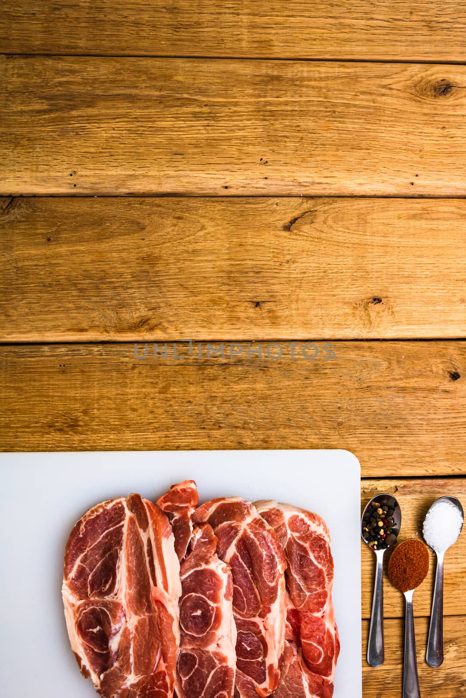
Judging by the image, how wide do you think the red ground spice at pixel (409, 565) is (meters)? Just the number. 0.033
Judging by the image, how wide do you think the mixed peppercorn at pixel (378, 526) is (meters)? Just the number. 0.027
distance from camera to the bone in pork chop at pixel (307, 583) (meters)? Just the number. 0.468
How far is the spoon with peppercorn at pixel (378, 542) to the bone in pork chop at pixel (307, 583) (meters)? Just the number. 0.071
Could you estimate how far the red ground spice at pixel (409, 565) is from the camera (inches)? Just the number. 19.1
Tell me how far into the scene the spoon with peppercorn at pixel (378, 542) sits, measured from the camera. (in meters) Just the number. 0.493
